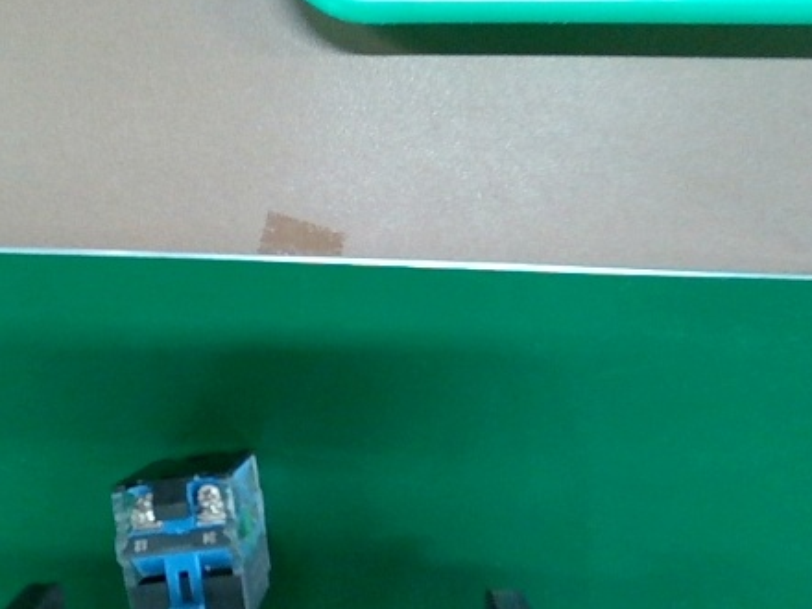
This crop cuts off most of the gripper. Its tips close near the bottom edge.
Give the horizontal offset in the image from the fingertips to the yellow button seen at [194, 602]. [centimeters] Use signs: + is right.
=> -1.9
